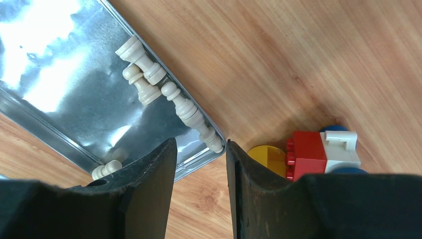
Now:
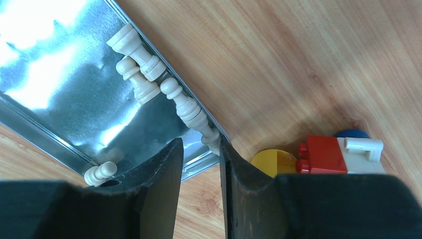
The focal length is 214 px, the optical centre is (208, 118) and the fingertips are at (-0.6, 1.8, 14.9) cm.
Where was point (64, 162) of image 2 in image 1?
[75, 161]
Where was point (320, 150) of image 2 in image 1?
[305, 143]
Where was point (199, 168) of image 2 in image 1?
[197, 164]
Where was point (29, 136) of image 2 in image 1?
[43, 137]
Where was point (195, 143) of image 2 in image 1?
[196, 141]
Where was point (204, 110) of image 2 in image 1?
[200, 110]
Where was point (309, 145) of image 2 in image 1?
[295, 140]
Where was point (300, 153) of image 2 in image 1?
[288, 147]
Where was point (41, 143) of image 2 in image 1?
[53, 143]
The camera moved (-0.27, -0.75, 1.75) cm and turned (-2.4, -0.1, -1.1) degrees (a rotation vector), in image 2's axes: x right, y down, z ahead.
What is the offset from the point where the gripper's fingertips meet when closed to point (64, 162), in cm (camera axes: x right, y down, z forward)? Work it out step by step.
Match in image 1: (75, 161)
Lens distortion: small
Corrected for the turn = (75, 161) rotated by (2.4, 0.1, 1.1) degrees = (76, 149)
Parallax in y = 149 - 162 = -13 px
Pixels from centre = 149 - 118 = 31 px
Depth = (focal length · move down - pixels from centre · move ahead) / parallax = (214 · (-0.75) - 31 · 1.75) / (-13) = (-160.5 - 54.25) / (-13) = -214.75 / (-13) = 16.5 cm
Right of the camera = (x - centre x) · depth / focal length = (64 - 208) · 16.5 / 214 = -11.1 cm
Down from the camera = (y - centre y) · depth / focal length = (162 - 118) · 16.5 / 214 = 3.4 cm
From the fingertips = (right, down, depth) - fingertips = (-11.1, 3.4, 16.5) - (-0.6, 1.8, 14.9) = (-10.5, 1.6, 1.6) cm
Between the fingers? no
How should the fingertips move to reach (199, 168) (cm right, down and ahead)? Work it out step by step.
Match in image 1: (197, 164)
Lens distortion: small, but the parallax is too slight for a reliable depth
Estimated depth ≈ 17.4 cm
Right of the camera = (x - centre x) · depth / focal length = (199 - 208) · 17.4 / 214 = -0.7 cm
Down from the camera = (y - centre y) · depth / focal length = (168 - 118) · 17.4 / 214 = 4.1 cm
From the fingertips = (right, down, depth) - fingertips = (-0.7, 4.1, 17.4) - (-0.6, 1.8, 14.9) = (-0.1, 2.3, 2.5) cm
Between the fingers? no
